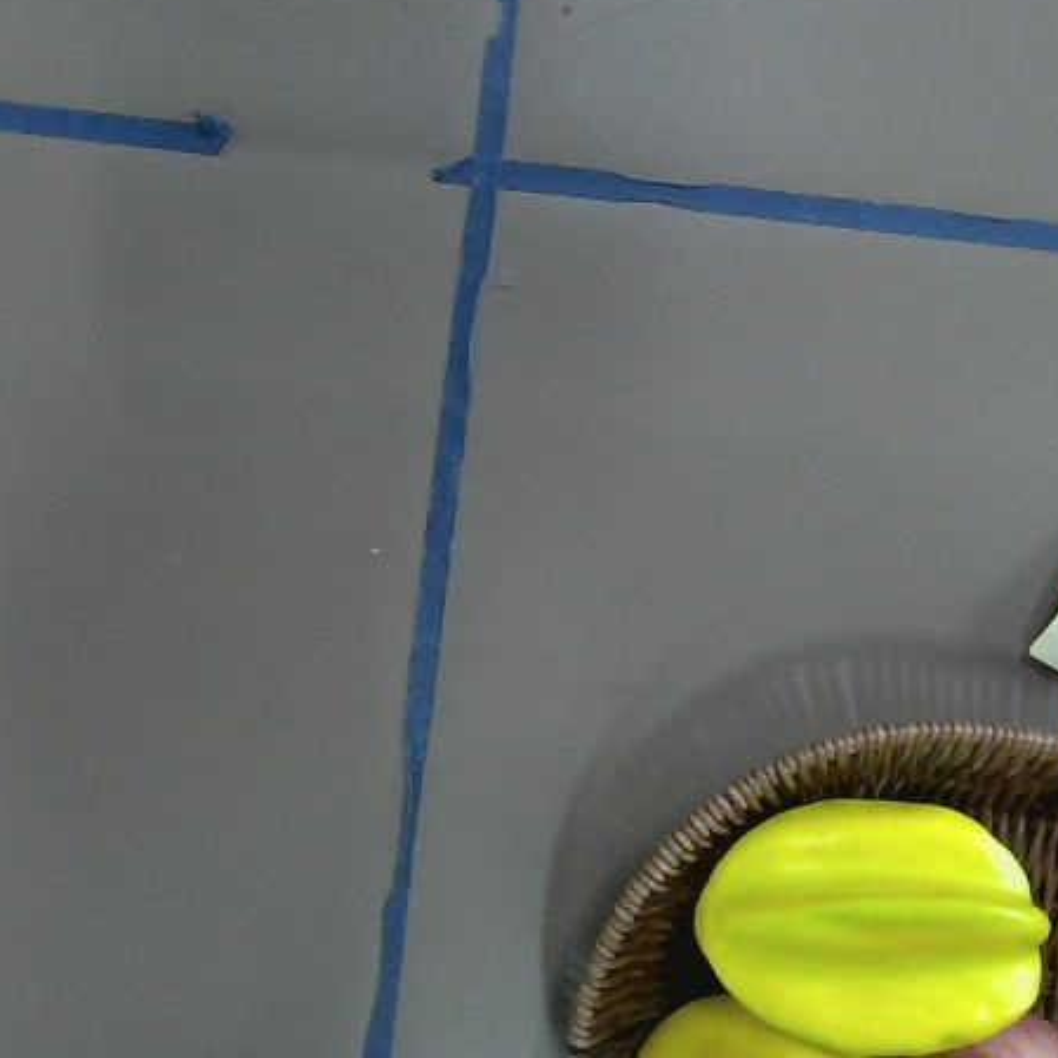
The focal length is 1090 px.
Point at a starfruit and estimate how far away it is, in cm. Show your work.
Pixel: (873, 927)
Opposite edges: (696, 927), (1047, 927)
Size in the image = 1047 − 696 = 351 px
Actual size ≈ 10.1 cm
Depth = focal length × actual size ÷ size in the image = 1090 × 10.1 ÷ 351 = 31.4 cm
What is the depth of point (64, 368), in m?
0.37
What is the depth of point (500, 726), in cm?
37.5
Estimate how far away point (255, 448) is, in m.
0.37
